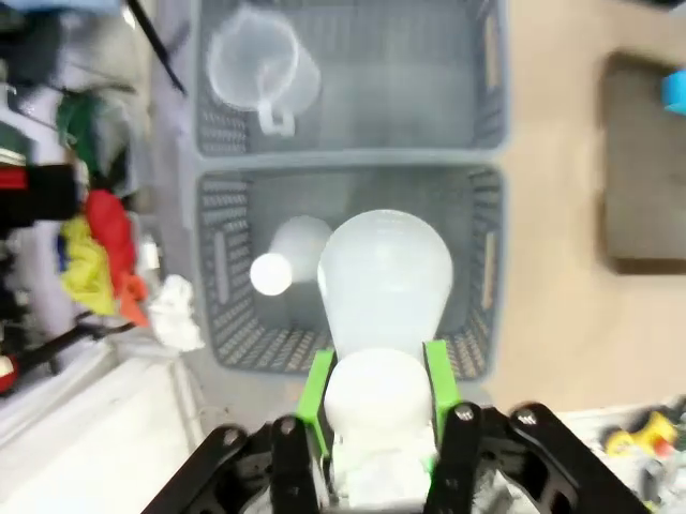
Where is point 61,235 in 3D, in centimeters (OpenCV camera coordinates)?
(-119.0, -11.9, 132.0)

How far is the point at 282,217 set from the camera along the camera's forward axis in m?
0.487

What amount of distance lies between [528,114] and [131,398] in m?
1.585

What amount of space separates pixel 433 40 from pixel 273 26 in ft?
0.644

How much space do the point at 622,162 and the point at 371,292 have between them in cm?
43.9

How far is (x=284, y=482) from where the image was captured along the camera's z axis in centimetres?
8.5

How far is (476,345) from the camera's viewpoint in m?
0.412

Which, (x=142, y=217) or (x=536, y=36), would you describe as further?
(x=142, y=217)

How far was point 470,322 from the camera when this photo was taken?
18.10 inches

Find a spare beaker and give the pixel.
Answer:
(258, 66)

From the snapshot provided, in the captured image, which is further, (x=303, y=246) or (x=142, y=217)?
(x=142, y=217)

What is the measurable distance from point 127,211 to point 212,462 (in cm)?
154.8

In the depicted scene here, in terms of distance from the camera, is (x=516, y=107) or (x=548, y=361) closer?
(x=516, y=107)

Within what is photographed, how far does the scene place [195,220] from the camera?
380 mm

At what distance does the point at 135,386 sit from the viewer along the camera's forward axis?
4.654ft

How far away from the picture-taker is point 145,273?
1.415 m

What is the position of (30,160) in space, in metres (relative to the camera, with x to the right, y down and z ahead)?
(-0.890, -0.291, 0.809)

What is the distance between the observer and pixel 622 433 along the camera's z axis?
1.948 ft
